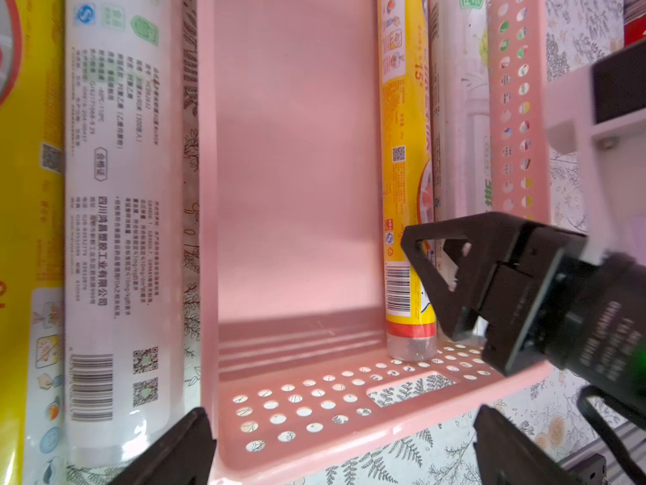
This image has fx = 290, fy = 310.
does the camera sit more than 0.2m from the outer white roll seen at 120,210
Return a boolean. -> False
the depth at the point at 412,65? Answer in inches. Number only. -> 8.7
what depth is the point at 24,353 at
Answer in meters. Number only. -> 0.133
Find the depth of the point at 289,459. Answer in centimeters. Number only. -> 13.2
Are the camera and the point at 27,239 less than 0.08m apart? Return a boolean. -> False
